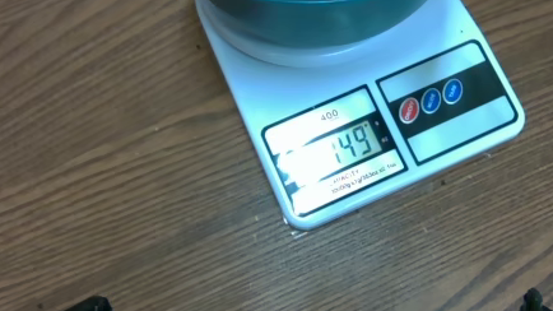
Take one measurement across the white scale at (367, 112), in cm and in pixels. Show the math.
True size ≈ 15.0 cm
Edge pixels: (243, 114), (471, 16)
Apparent size = √((471 - 243)² + (114 - 16)²) = 248 px
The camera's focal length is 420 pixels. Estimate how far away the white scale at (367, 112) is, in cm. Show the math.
Distance from the camera = focal length · true size / apparent size = 420 · 15.0 / 248 = 25.4 cm
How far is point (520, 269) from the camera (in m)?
0.230
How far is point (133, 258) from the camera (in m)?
0.239
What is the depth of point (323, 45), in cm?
21.2
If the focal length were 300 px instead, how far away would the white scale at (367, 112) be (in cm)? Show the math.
Distance from the camera = focal length · true size / apparent size = 300 · 15.0 / 248 = 18.1 cm
